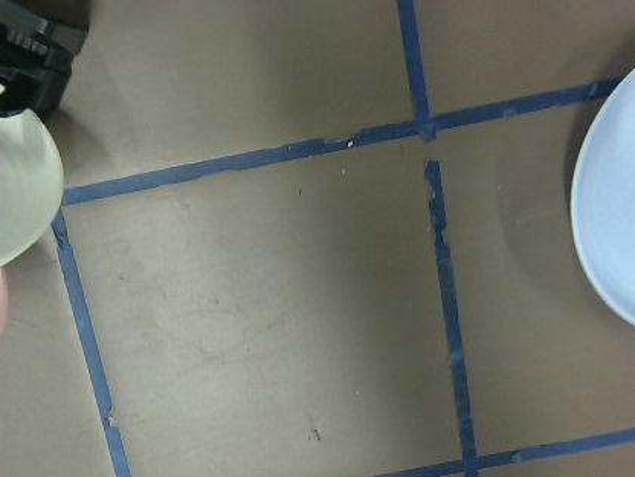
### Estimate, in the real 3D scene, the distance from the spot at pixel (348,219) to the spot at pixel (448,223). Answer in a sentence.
The estimated distance from the spot at pixel (448,223) to the spot at pixel (348,219) is 6.5 cm.

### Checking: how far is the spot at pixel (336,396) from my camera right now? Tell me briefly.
The spot at pixel (336,396) sits 48.8 cm from the camera.

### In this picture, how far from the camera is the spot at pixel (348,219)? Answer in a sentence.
The range from the camera to the spot at pixel (348,219) is 46.1 cm.

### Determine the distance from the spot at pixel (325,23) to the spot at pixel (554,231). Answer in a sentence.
Between the spot at pixel (325,23) and the spot at pixel (554,231), the distance is 20.0 cm.

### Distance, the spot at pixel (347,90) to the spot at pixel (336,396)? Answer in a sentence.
The distance separating the spot at pixel (347,90) and the spot at pixel (336,396) is roughly 20.5 cm.

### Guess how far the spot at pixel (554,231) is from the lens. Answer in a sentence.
Relative to the camera, the spot at pixel (554,231) sits at a depth of 47.7 cm.

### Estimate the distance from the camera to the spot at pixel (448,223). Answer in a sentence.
The spot at pixel (448,223) is at a depth of 46.9 cm.

